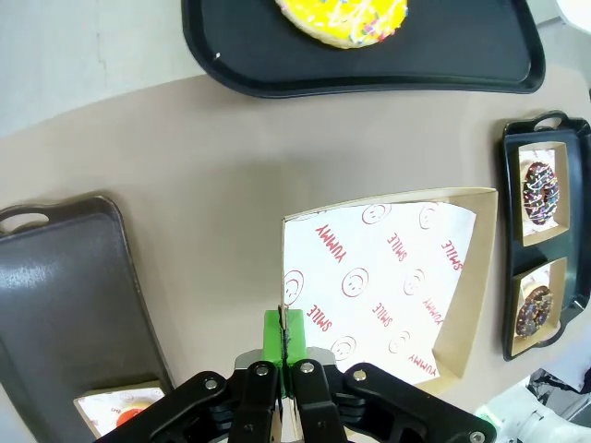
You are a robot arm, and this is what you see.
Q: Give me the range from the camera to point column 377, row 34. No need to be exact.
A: around 0.33 m
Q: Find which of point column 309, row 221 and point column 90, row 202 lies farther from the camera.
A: point column 90, row 202
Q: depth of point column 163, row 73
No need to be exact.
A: around 0.32 m
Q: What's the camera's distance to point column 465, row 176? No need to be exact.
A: around 0.40 m
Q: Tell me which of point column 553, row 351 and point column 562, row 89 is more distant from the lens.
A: point column 553, row 351
